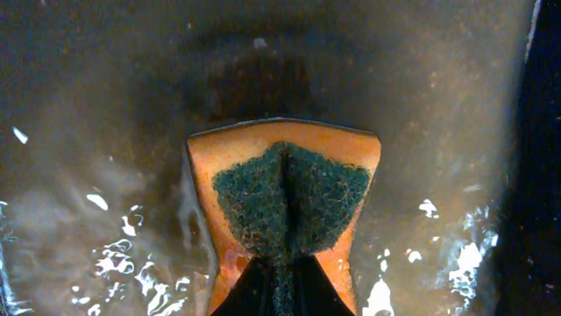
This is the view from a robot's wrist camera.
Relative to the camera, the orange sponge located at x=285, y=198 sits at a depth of 7.9 cm.
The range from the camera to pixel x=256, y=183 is 7.6 cm.
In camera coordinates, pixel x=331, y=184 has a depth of 7.7 cm.
